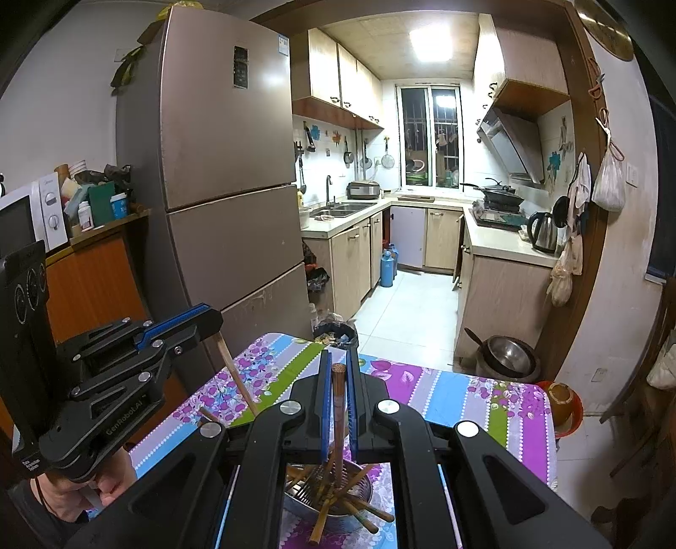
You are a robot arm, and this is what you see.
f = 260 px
Locate the floral-clothed table and estimate the distance from the camera (centimeters).
<444, 397>, 47.2 centimeters
Give the depth of pixel <186, 105> relative to the camera. [centimeters] Digits only.
49.5
Locate a steel basin with one point.
<509, 355>
